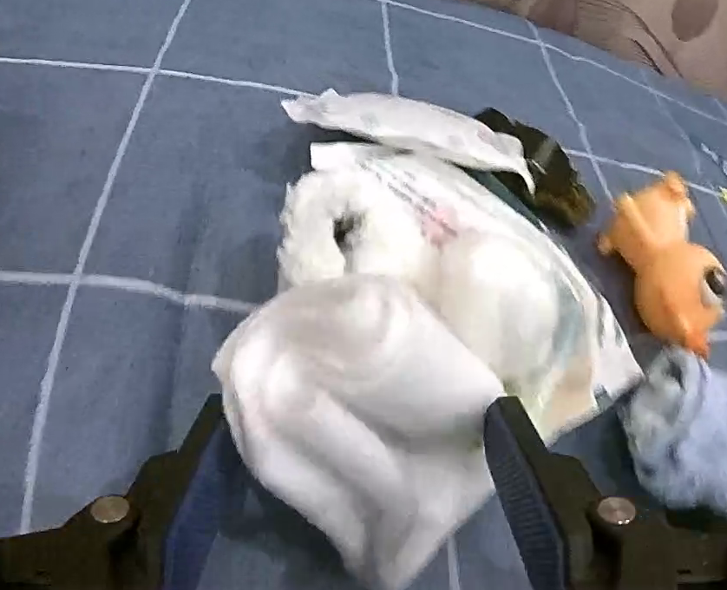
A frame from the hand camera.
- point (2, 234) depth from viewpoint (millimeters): 159
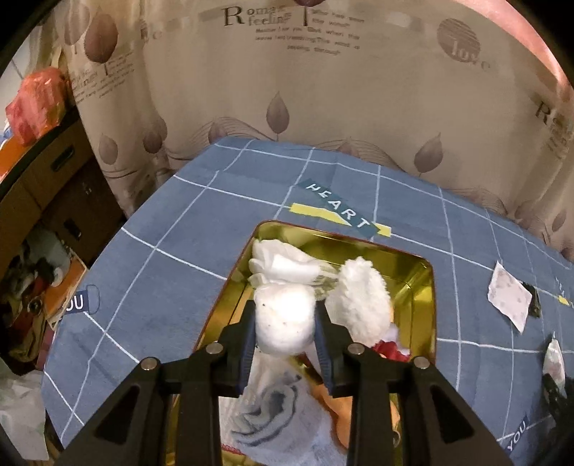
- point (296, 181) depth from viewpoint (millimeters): 318
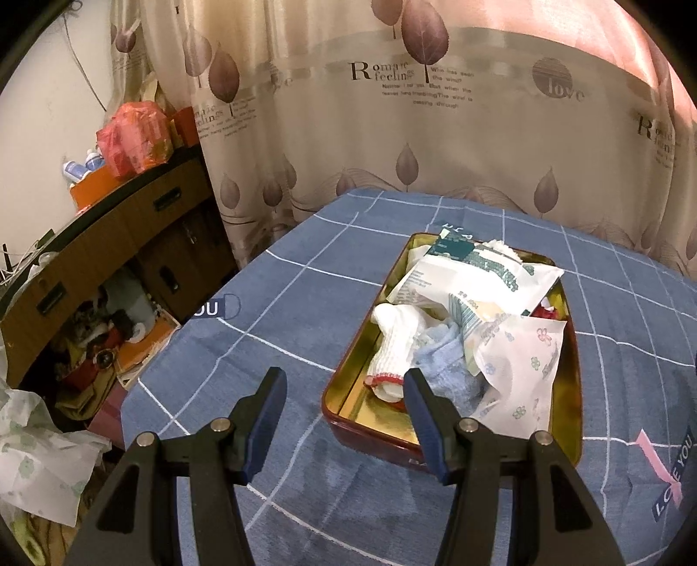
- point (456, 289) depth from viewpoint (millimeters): 167
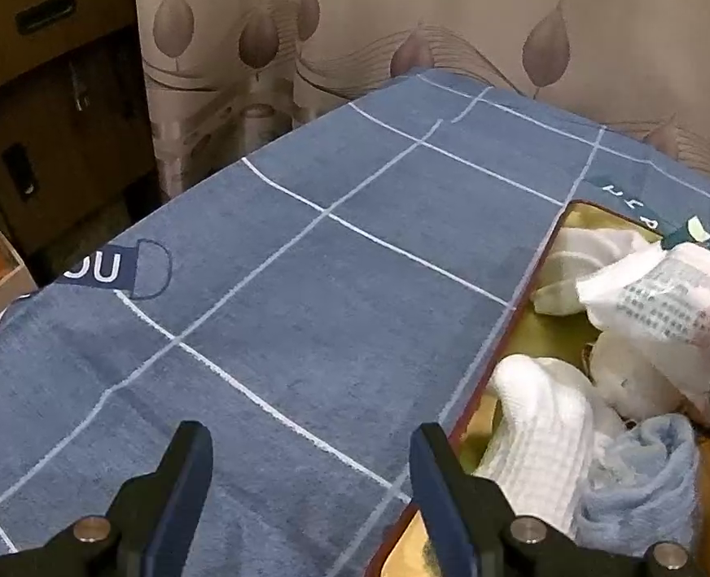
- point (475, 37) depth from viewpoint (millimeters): 464
